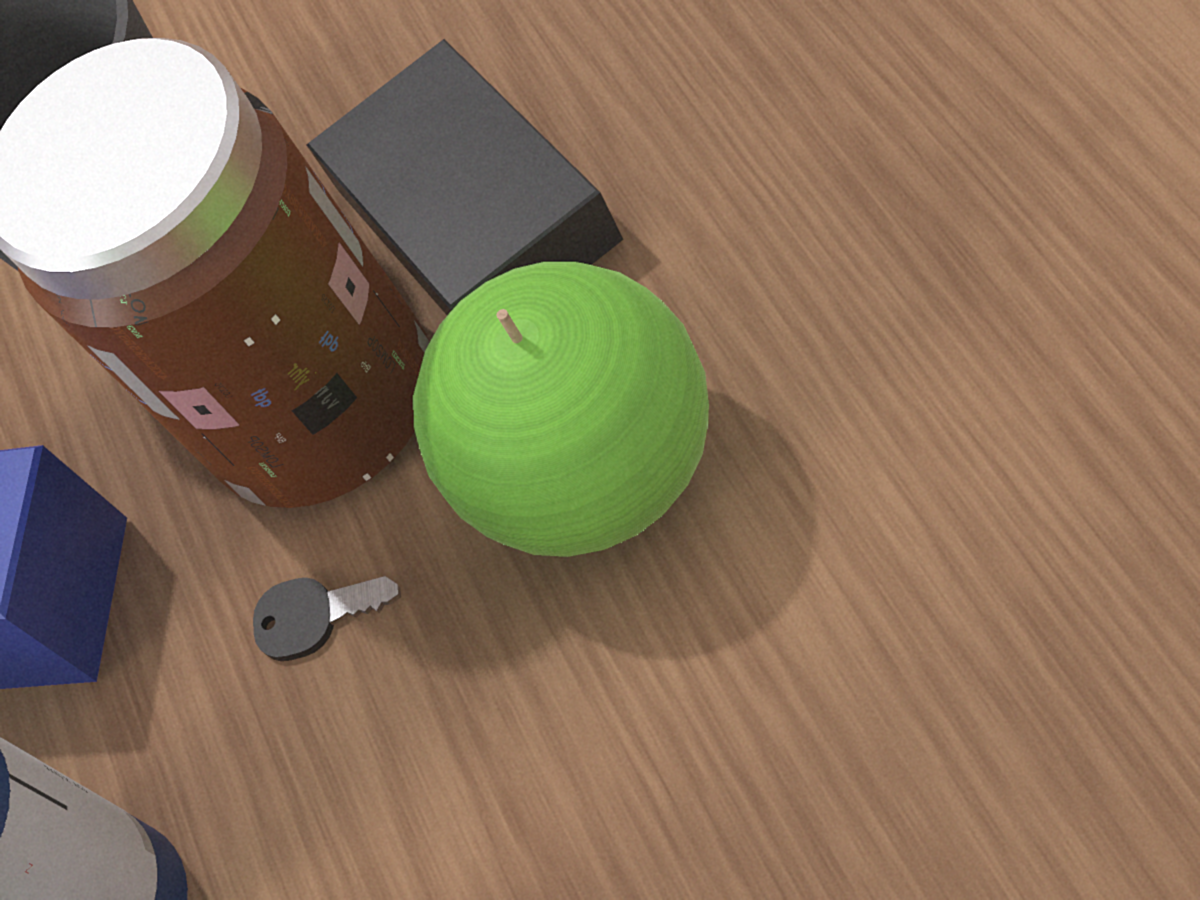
**Question:** quick q: the box at 460,180 under 30 cm from the cam? Write 1 for yes and 0 for no.
**Answer:** 0

**Question:** How far does the jar at 209,271 sit from the key at 312,613 in centimeters? Roughly is fine. Leave out the unit.
**Answer:** 10

**Question:** Which is closer: the spot at pixel 98,562, the jar at 209,271?
**Answer:** jar at 209,271

**Question:** Please report the distance between the lens and the key at 312,613. Answer in centimeters. Roughly is fine. Leave out the unit.
**Answer:** 45

**Question:** how far between the spot at pixel 98,562 and the box at 460,180
Answer in centimeters. Roughly is fine. Leave out the unit.
**Answer:** 14

**Question:** How far into the scene is the spot at pixel 149,9, counting from the camera in centimeters? Roughly is fine. Leave out the unit.
**Answer:** 58

**Question:** Would you say the spot at pixel 238,98 sits under 60 cm away from the camera? Write 1 for yes and 0 for no.
**Answer:** 1

